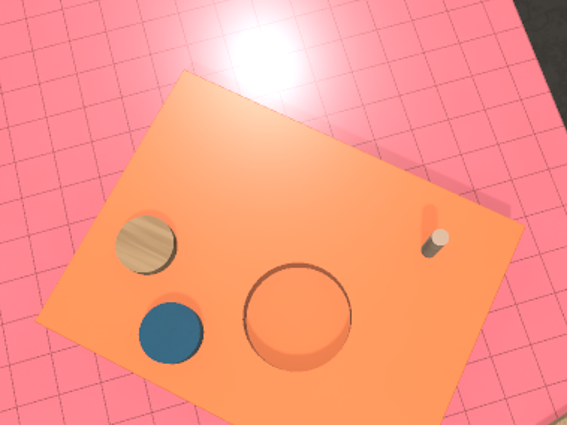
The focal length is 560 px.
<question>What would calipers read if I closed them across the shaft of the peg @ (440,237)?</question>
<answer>8 mm</answer>
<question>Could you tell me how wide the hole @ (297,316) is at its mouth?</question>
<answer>53 mm</answer>
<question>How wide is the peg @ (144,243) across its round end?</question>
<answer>29 mm</answer>
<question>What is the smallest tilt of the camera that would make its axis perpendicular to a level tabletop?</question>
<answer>17°</answer>
